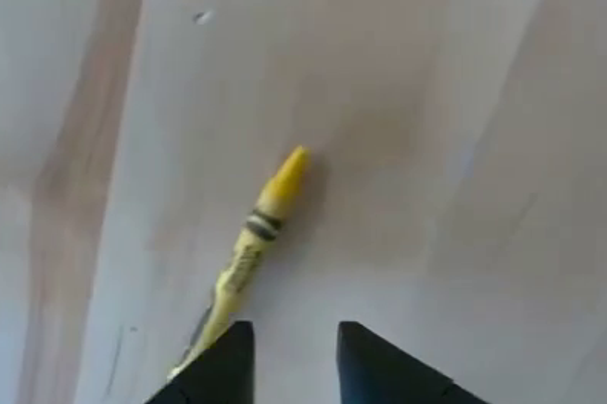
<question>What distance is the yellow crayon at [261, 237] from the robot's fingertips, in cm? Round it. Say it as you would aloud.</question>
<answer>three centimetres</answer>
